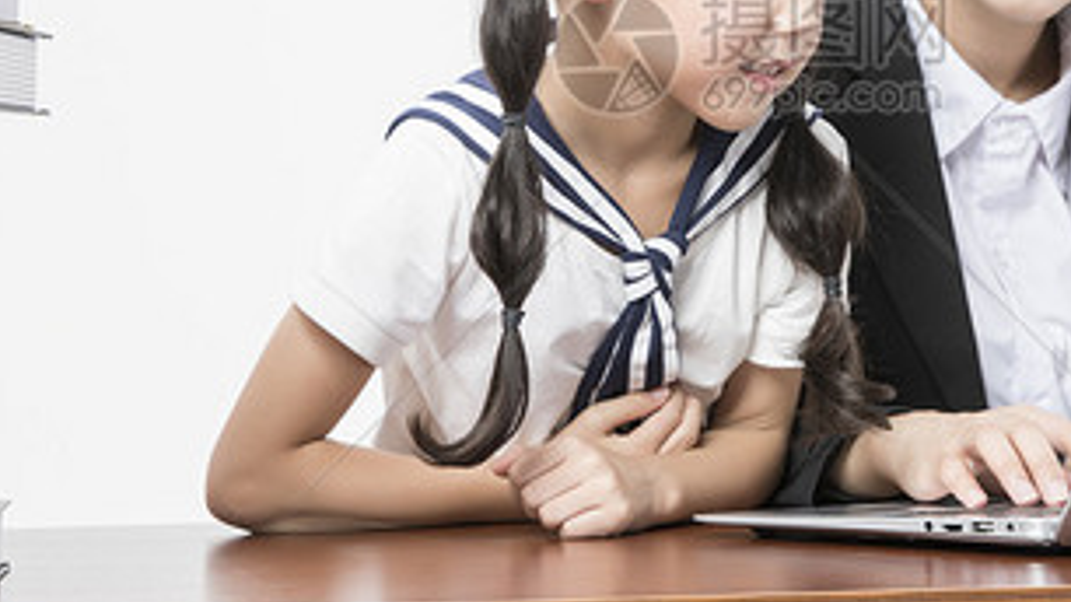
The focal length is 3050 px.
| distance between the woman's black blazer at (918, 215) and the navy blue sailor scarf at (614, 229) (feet) | 1 |
